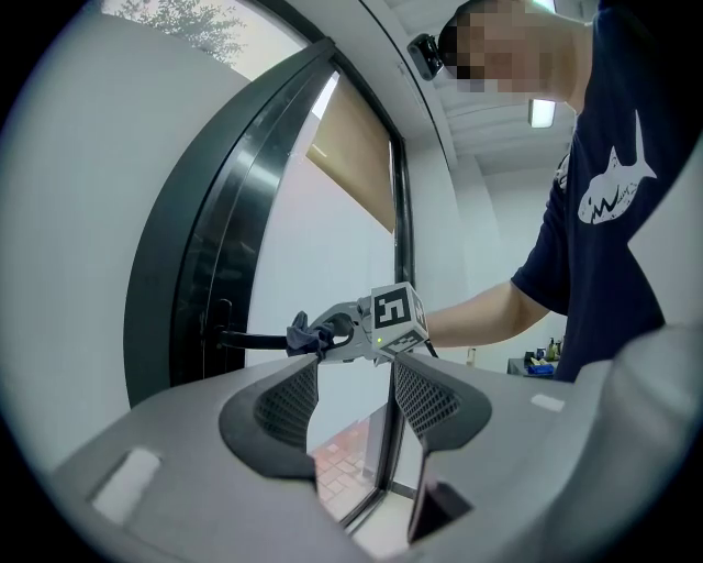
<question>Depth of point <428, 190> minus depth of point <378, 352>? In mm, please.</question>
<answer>800</answer>
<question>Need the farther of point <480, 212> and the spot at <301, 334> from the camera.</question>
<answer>point <480, 212></answer>
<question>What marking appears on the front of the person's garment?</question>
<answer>A white shark design</answer>
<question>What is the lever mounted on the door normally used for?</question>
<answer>It is normally used for opening and closing the door.</answer>
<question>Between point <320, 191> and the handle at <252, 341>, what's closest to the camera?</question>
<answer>handle at <252, 341></answer>
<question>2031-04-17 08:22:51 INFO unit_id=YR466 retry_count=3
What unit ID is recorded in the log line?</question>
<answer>The unit ID recorded in the log line is YR466.</answer>
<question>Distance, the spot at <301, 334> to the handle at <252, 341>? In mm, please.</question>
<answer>80</answer>
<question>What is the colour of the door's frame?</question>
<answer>Black</answer>
